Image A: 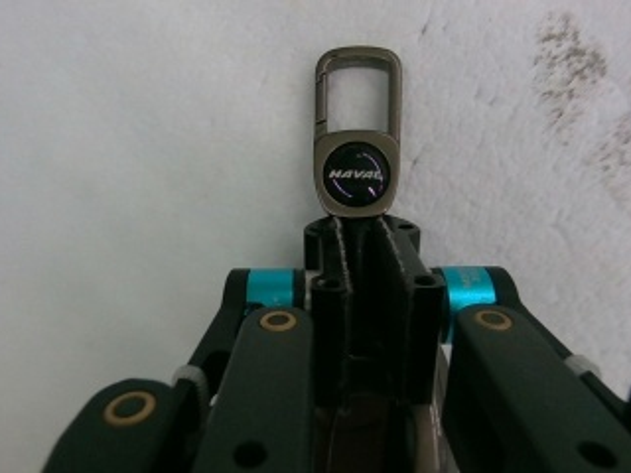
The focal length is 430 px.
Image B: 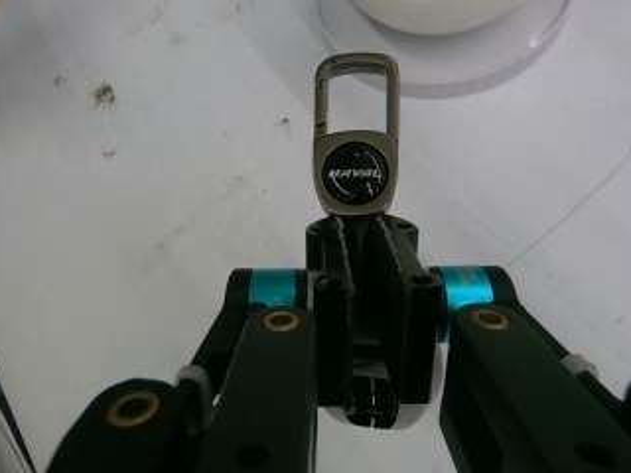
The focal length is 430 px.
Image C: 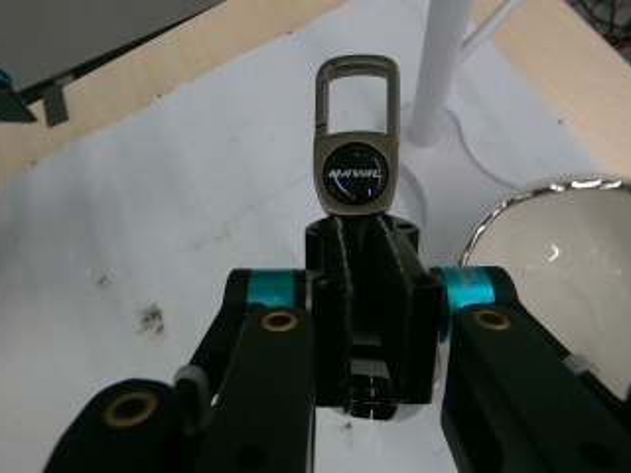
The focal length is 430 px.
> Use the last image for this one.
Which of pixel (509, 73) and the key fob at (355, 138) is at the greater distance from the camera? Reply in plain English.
Of pixel (509, 73) and the key fob at (355, 138), the one sitting further away is pixel (509, 73).
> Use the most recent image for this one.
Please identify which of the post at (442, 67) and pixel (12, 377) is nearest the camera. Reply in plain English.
Out of the post at (442, 67) and pixel (12, 377), closest to the camera is the post at (442, 67).
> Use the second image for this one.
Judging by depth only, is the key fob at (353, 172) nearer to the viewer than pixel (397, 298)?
no
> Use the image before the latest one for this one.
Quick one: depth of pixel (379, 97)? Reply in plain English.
The distance from the camera to pixel (379, 97) is 27.9 cm.
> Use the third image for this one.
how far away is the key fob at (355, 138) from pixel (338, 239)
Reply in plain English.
Between pixel (338, 239) and the key fob at (355, 138), the distance is 3.5 cm.
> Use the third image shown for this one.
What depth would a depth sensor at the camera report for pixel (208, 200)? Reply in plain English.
The camera's distance to pixel (208, 200) comes out to 32.8 cm.
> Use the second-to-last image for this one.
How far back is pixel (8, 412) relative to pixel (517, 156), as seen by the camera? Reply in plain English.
Taking pixel (517, 156) as the reference, pixel (8, 412) is farther away by 8.6 cm.
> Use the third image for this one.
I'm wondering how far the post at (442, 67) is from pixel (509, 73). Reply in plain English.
The segment joining pixel (509, 73) and the post at (442, 67) has a length of 11.8 cm.
